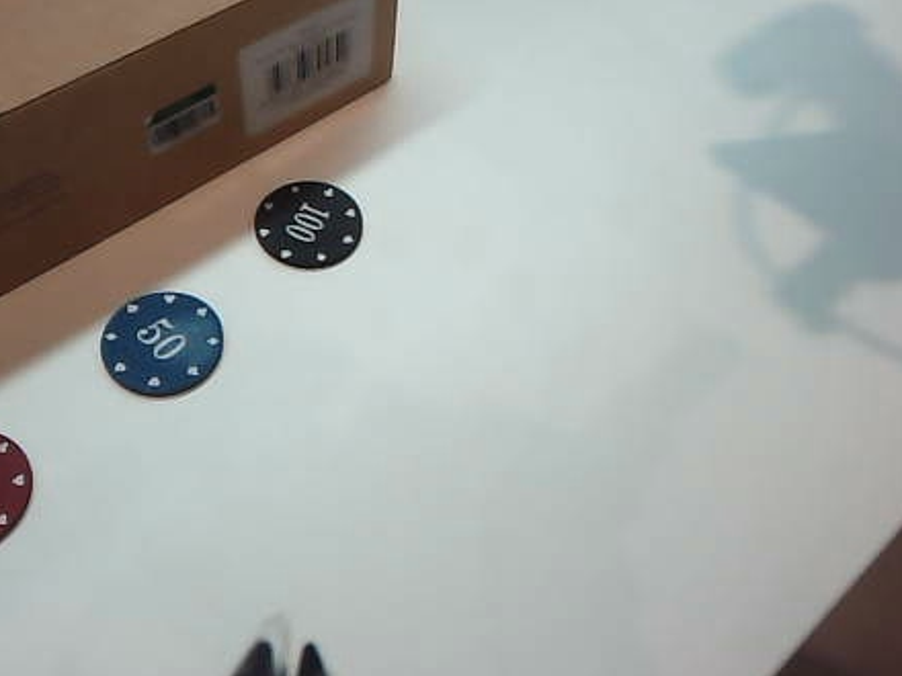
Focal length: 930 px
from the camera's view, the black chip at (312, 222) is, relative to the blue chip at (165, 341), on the right.
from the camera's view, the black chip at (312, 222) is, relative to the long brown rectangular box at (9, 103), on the right.
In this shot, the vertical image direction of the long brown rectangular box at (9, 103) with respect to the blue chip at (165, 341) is up.
